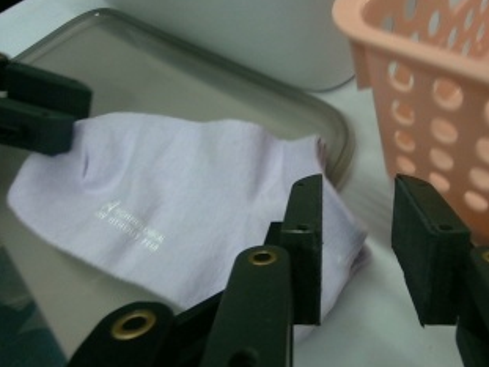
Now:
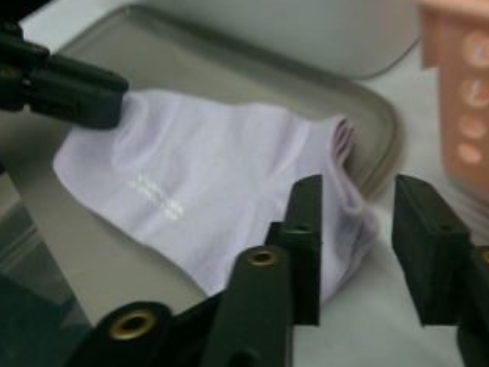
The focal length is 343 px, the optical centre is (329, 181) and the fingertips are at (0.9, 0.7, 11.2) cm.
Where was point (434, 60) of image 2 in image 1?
[368, 83]
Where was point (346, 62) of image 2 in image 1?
[305, 77]
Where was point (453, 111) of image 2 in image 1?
[389, 126]
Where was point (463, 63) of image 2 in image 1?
[389, 87]
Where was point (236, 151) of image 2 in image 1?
[212, 170]
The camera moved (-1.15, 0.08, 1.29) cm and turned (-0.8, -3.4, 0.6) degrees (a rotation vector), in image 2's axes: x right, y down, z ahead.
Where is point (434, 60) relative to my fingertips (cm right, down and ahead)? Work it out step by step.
In image 1: (368, 83)
Lens distortion: small
Without the rotation = (368, 83) rotated by (0.8, 3.4, -0.6) degrees = (388, 76)
Disparity in x = 388 - 434 = -46 px
Pixels from centre = 388 - 329 = 59 px
Depth = (focal length · move right - pixels from centre · move ahead) / disparity = (343 · (-1.15) - 59 · 1.29) / (-46) = (-394.45 - 76.11) / (-46) = -470.56 / (-46) = 10.2 cm
Right of the camera = (x - centre x) · depth / focal length = (434 - 329) · 10.2 / 343 = 3.1 cm
Down from the camera = (y - centre y) · depth / focal length = (60 - 181) · 10.2 / 343 = -3.6 cm
Offset = (right, down, depth) - fingertips = (3.1, -3.6, 10.2) - (0.9, 0.7, 11.2) = (2.2, -4.3, -1.0) cm
Would the fingertips close on that exact spot? no
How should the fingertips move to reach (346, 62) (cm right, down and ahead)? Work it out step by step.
In image 1: (305, 77)
Lens distortion: small
Without the rotation = (305, 77) rotated by (0.8, 3.4, -0.6) degrees = (324, 72)
Disparity in x = 324 - 346 = -22 px
Pixels from centre = 324 - 329 = -5 px
Depth = (focal length · move right - pixels from centre · move ahead) / disparity = (343 · (-1.15) - (-5) · 1.29) / (-22) = (-394.45 - (-6.45)) / (-22) = -388 / (-22) = 17.6 cm
Right of the camera = (x - centre x) · depth / focal length = (346 - 329) · 17.6 / 343 = 0.9 cm
Down from the camera = (y - centre y) · depth / focal length = (62 - 181) · 17.6 / 343 = -6.1 cm
Offset = (right, down, depth) - fingertips = (0.9, -6.1, 17.6) - (0.9, 0.7, 11.2) = (0.0, -6.8, 6.4) cm
Would the fingertips close on that exact spot? no
